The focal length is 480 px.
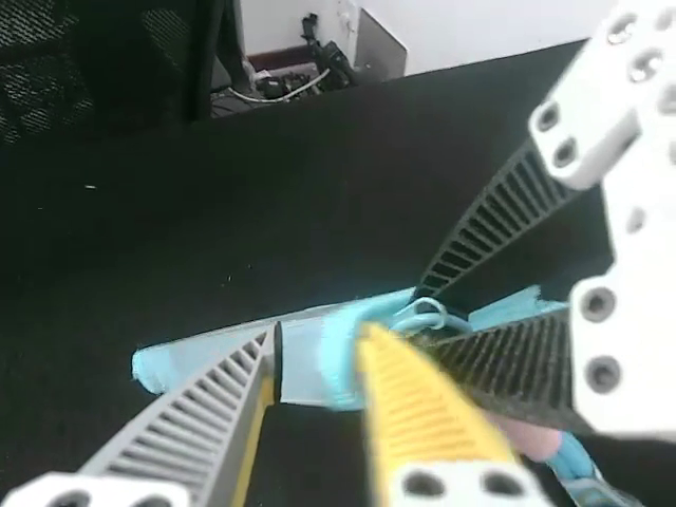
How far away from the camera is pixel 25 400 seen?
321mm

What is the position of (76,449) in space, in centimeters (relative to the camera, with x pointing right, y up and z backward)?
(-15.6, -12.7, -30.1)

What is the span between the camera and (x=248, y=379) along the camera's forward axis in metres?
0.108

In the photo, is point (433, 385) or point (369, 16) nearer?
point (433, 385)

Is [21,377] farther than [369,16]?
No

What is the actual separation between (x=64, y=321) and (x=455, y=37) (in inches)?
34.72

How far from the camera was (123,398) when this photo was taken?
1.054 feet

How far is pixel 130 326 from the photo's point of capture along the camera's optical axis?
14.00 inches

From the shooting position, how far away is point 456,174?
45.1 centimetres

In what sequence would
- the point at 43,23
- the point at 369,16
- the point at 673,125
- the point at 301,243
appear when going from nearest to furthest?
the point at 673,125 < the point at 301,243 < the point at 43,23 < the point at 369,16

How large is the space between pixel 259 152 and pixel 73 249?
0.186m

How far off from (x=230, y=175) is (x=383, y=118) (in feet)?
0.564

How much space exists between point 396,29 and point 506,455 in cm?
119.7

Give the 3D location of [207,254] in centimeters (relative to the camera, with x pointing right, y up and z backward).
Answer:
(-9.8, -0.6, -39.6)

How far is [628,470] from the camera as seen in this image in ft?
0.955

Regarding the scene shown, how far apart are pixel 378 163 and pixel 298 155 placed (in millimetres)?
78

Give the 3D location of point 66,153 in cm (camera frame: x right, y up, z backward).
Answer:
(-25.2, 9.0, -46.7)

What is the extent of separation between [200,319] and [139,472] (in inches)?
11.29

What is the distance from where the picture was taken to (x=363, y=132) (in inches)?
19.23

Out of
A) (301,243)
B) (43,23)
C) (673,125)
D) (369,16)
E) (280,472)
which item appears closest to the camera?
(673,125)

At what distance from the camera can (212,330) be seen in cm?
35.2

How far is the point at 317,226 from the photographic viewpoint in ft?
1.356

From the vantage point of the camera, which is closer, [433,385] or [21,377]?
[433,385]
